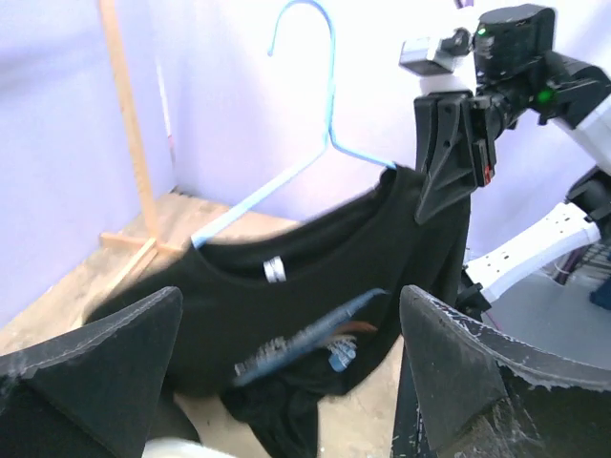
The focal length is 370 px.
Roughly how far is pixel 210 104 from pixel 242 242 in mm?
739

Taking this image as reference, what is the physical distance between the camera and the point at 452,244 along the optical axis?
43.1cm

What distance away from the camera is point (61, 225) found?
746 millimetres

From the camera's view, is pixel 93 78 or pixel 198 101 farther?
pixel 198 101

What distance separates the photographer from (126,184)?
0.901 meters

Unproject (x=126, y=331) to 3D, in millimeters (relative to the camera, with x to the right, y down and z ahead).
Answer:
(-50, 27, 100)

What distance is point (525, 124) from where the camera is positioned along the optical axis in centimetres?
74.7

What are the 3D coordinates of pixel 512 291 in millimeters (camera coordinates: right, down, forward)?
(452, 133, 826)

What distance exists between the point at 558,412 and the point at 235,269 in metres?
0.264

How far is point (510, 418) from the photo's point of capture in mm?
68

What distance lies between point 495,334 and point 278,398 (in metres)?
0.526

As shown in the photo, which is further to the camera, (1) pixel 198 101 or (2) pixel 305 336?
(1) pixel 198 101

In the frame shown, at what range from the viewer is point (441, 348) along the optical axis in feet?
0.333

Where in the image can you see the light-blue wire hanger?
[331,87]

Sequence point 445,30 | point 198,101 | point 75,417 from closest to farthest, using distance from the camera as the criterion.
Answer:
point 75,417 < point 445,30 < point 198,101

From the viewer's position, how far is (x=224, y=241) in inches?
11.47

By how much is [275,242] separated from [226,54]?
70.0 cm

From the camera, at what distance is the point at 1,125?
23.58 inches
